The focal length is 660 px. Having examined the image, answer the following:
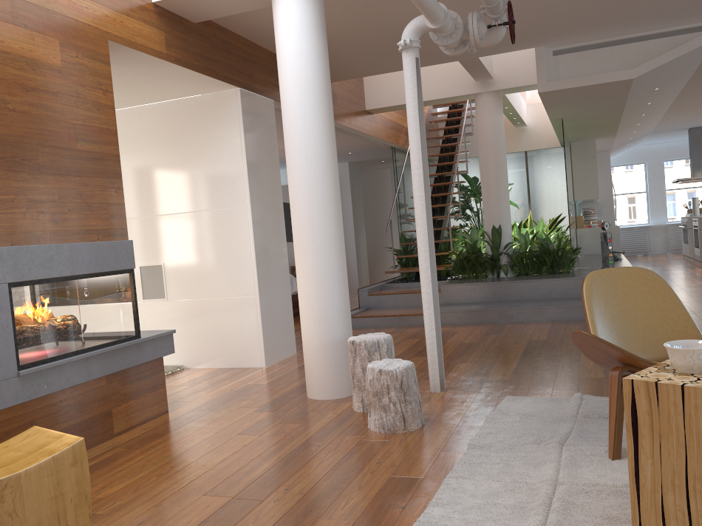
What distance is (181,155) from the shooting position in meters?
5.51

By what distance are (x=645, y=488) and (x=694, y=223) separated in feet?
36.3

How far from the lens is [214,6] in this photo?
4429 mm

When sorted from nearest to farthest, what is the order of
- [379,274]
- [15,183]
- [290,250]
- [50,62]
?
[15,183] → [50,62] → [290,250] → [379,274]

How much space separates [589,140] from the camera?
1084cm

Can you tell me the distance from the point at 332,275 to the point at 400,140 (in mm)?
5983

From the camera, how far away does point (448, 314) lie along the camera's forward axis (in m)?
6.84

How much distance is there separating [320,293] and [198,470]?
1.41 metres

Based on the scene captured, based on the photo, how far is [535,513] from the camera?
2.20 metres

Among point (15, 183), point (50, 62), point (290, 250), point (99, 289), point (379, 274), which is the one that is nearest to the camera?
point (15, 183)

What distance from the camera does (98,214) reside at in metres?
3.68

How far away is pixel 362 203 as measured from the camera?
40.7ft

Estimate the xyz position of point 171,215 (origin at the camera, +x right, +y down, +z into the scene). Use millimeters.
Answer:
(-1527, -404, 5590)

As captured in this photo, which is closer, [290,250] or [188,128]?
[188,128]

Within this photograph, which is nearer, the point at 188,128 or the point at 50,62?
the point at 50,62

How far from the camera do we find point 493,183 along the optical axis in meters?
7.79

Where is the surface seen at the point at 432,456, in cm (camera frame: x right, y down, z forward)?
(37, 86, 292)

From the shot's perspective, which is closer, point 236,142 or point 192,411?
point 192,411

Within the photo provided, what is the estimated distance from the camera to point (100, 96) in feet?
12.3

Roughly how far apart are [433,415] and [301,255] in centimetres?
129

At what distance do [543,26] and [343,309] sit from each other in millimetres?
3364

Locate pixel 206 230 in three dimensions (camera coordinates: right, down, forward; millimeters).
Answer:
(-1203, -268, 5480)

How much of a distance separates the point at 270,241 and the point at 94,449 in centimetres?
252
